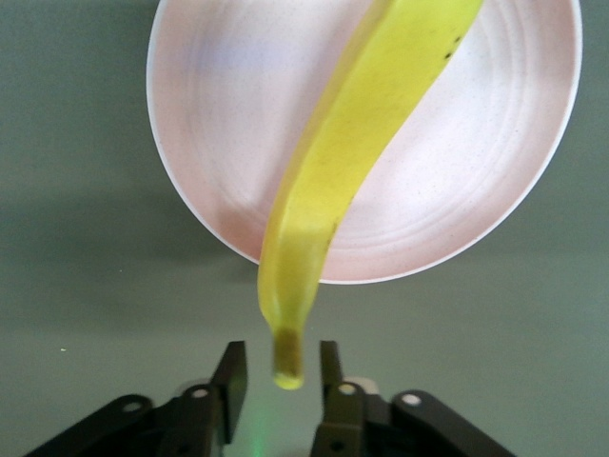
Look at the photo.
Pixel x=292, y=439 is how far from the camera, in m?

approx. 0.40 meters

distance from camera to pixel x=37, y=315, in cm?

approx. 29 centimeters

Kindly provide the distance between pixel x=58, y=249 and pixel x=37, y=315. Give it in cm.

approx. 8 centimeters

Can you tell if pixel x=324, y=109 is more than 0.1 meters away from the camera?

yes

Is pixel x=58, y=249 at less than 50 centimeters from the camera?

yes

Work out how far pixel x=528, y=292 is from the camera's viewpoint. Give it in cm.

approx. 27 centimeters

